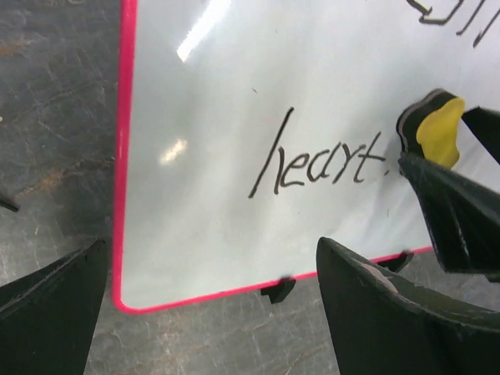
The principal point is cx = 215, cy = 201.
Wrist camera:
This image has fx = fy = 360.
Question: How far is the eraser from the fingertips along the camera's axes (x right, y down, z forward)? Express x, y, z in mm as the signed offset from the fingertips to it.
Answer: (153, -63, 91)

